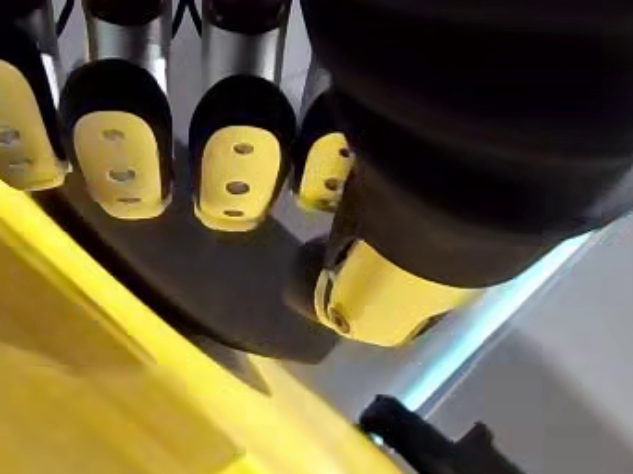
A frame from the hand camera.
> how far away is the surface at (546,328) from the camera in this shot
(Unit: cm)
Around 91.2 centimetres.
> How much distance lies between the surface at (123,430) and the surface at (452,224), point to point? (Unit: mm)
Around 50 millimetres.
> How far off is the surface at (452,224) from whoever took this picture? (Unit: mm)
Around 71 millimetres.
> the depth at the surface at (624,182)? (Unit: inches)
Around 2.6 inches.
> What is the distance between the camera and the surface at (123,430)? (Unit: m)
Around 0.071 metres.
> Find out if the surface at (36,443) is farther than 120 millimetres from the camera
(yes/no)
No.
